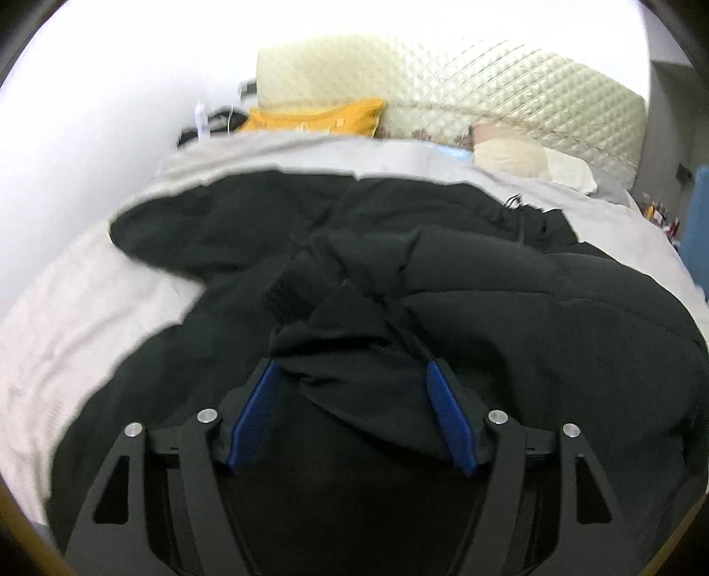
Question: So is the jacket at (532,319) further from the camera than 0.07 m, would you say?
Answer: yes

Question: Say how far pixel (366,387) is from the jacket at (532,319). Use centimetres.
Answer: 8.8 cm

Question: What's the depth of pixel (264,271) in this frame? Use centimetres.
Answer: 22.6 cm

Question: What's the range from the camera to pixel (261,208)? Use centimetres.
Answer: 28.5 cm

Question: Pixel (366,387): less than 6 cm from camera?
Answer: no

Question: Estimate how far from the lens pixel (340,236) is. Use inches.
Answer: 6.9 in

